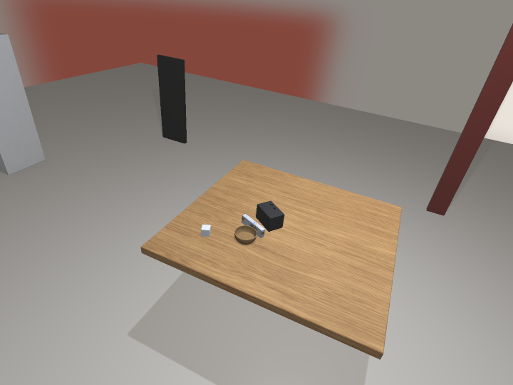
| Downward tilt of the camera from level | 33° |
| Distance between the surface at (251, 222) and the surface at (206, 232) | 15.4 centimetres |
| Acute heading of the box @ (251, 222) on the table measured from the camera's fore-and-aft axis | 45° |
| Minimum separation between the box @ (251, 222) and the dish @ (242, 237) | 0.9 centimetres |
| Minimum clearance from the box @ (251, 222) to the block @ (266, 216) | 3.0 centimetres |
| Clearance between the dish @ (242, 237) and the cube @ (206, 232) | 8.2 centimetres |
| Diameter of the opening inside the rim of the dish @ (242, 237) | 7.1 centimetres |
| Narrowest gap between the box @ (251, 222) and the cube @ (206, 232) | 11.9 centimetres |
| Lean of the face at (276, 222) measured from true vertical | 0° |
